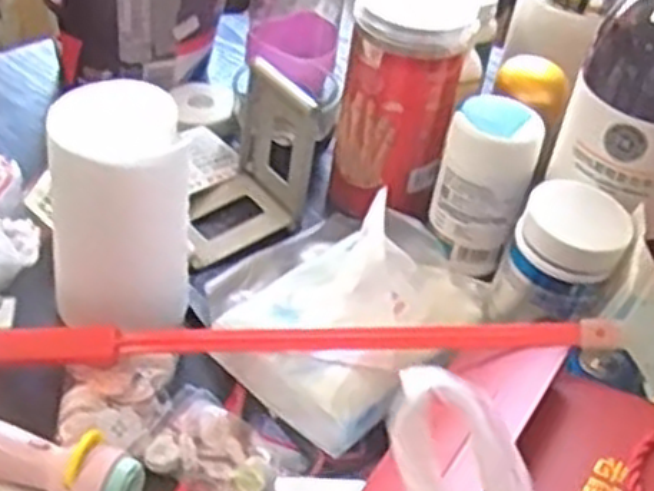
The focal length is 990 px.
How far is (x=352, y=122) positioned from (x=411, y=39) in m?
0.07

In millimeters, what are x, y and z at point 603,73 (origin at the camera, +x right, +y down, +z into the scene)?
(149, -93, 542)

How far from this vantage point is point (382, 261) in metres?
0.53

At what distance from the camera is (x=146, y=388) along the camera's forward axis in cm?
52.1

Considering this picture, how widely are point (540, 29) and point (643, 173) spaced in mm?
249

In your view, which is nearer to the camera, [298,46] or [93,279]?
[93,279]

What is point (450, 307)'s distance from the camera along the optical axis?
0.56m

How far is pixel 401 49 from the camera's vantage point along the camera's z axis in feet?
2.00

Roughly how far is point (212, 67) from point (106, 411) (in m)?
0.38

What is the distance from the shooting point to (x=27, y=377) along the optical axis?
1.922 ft

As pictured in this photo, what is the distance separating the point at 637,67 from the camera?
21.00 inches

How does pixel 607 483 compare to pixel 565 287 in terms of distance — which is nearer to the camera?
pixel 607 483

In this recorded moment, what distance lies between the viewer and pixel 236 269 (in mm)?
594

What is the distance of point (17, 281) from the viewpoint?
0.58 m

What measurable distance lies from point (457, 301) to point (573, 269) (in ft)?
0.24

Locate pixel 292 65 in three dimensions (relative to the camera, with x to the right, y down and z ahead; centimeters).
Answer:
(-2.6, -13.8, 75.6)

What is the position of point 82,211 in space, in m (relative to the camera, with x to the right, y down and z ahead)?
(-0.127, -0.018, 0.509)

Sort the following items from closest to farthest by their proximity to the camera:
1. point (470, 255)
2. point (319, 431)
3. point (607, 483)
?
point (607, 483) < point (319, 431) < point (470, 255)

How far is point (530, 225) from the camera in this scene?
530mm

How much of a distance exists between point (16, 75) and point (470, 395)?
0.58 metres

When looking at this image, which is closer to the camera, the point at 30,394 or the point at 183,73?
the point at 30,394

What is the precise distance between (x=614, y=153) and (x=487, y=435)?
28.3 centimetres

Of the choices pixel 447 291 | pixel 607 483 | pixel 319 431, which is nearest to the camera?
pixel 607 483
